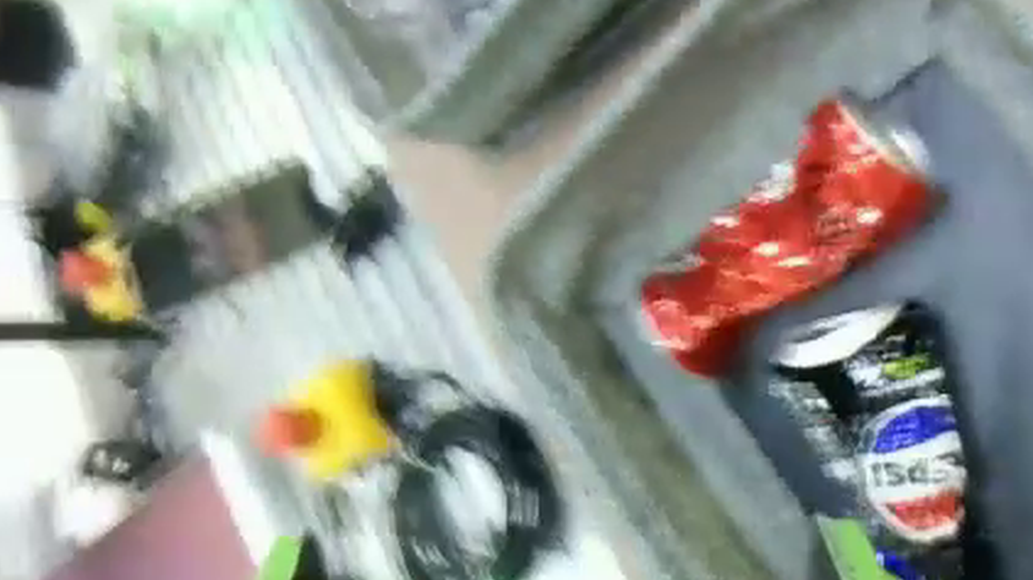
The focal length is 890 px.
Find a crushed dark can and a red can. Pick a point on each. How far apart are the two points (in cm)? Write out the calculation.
Crushed dark can: at (862, 380), depth: about 29.2 cm
Red can: at (850, 192), depth: about 29.8 cm
Difference in the image plane: about 6.6 cm
Depth difference = 29.8 - 29.2 = 0.6 cm
Total distance = sqrt(difference in the image plane^2 + depth difference^2) = sqrt(6.6^2 + 0.6^2) = 6.6 cm
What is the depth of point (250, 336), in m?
0.804
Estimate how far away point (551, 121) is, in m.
0.426
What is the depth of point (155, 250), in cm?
62.8
